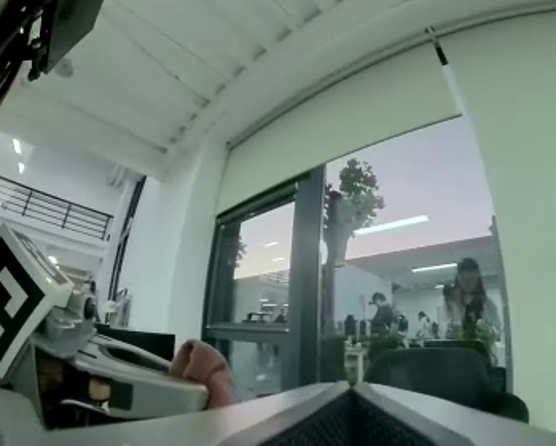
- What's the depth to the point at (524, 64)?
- Its depth is about 58.9 centimeters.
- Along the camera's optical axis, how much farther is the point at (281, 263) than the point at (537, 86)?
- Approximately 84.4 centimeters.
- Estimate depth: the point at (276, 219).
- 152.7 centimeters, roughly.
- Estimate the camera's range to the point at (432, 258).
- About 77.6 centimeters.
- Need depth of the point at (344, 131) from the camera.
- 120.1 centimeters or so.
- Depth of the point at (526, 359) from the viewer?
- 34.0 centimeters or so.
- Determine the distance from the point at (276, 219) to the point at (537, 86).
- It comes to 147.3 centimeters.
